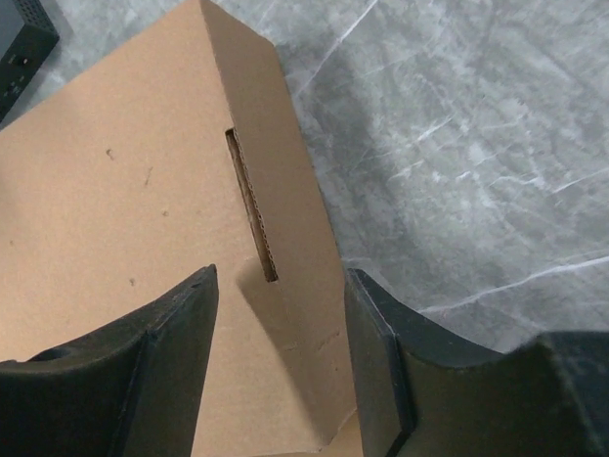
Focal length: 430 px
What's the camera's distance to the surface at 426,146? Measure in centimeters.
19.2cm

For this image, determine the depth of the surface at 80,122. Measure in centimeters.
19.5cm

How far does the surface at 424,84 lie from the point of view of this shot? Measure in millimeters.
192mm

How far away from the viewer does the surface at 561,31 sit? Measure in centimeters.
16.9cm

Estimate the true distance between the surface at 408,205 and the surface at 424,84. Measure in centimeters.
5.5cm

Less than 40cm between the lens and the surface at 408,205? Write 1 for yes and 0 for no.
1

